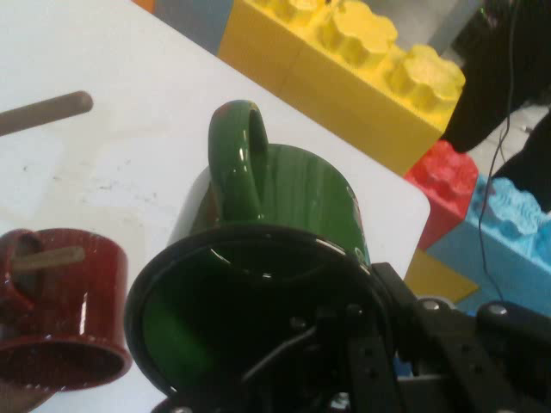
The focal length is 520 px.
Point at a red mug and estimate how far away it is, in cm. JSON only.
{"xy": [61, 301], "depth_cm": 33.7}
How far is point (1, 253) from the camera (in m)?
0.316
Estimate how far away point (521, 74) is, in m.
1.020
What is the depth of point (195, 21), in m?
1.026
